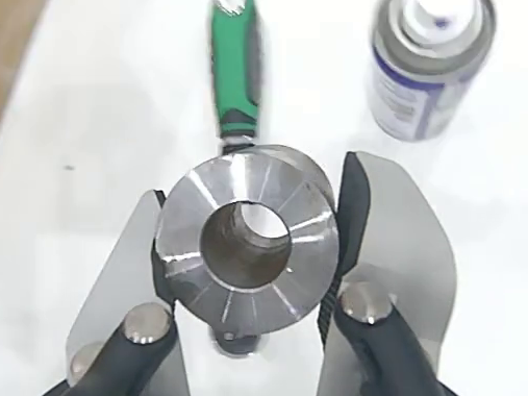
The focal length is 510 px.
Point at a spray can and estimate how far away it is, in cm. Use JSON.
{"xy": [426, 62], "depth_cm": 17.8}
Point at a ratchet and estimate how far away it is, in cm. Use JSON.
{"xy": [234, 62], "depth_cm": 27.0}
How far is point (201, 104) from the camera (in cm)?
29.9
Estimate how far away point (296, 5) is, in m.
0.29
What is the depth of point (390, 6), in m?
0.18
